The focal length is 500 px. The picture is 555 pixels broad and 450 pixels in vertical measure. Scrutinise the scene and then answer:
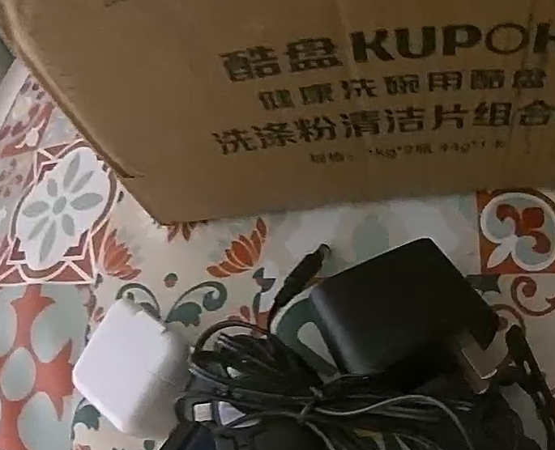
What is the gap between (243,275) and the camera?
8.48 inches

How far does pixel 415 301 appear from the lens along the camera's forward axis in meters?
0.156

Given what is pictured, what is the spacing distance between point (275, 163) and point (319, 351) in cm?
7.4

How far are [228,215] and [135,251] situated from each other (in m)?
0.054

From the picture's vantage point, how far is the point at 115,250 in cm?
24.5

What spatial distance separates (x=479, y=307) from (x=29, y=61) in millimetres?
168

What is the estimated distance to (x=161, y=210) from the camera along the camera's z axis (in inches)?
8.66

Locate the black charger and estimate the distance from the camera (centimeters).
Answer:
(402, 324), 15.2 centimeters

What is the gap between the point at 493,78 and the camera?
0.138 metres

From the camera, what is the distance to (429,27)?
0.125 m

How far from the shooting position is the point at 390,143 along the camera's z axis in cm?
17.3

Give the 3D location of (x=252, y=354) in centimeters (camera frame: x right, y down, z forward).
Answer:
(-0.9, 4.2, 16.2)

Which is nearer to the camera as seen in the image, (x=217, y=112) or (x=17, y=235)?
(x=217, y=112)

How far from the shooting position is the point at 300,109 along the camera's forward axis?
16.0cm

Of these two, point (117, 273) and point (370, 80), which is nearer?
point (370, 80)

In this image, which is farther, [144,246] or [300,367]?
[144,246]

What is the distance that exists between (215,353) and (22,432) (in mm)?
133

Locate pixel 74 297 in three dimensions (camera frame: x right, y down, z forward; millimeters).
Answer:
(-106, 33, 240)
